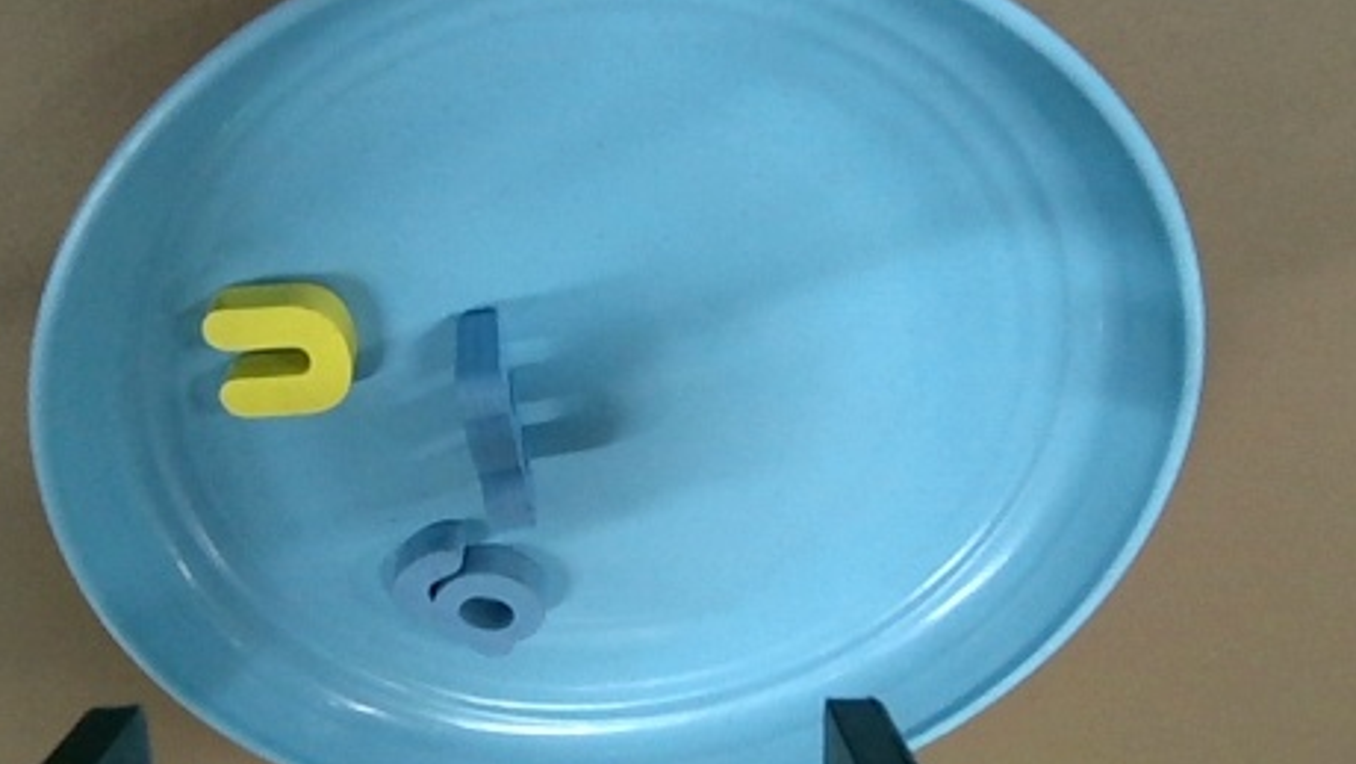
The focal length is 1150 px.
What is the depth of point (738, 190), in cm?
19.2
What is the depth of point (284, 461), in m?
0.217
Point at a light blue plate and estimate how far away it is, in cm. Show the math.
Pixel: (882, 266)
Opposite edges: (35, 449), (1202, 282)
Span in the image = √((1202 − 35)² + (449 − 282)²) = 1179 px
Actual span ≈ 18.8 cm
Distance = focal length × actual span / span in the image = 1150 × 18.8 / 1179 = 18.3 cm
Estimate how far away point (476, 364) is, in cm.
19.7
